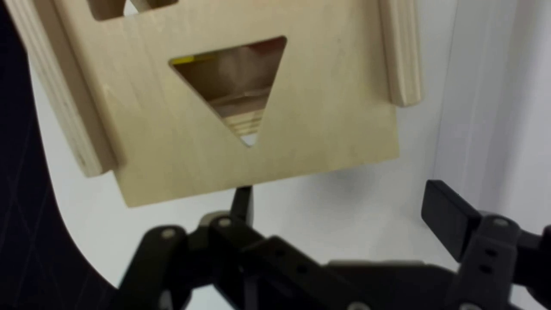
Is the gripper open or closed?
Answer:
Open
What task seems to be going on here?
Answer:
Possibly handling a wooden shape-sorting toy
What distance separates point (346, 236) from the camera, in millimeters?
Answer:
296 millimetres
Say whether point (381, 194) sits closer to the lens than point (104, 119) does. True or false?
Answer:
false
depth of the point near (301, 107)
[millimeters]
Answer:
137 millimetres
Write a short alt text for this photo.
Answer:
A black gripper in front of a light wooden panel with a triangular cutout, on a white surface.
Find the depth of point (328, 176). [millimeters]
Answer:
279 millimetres
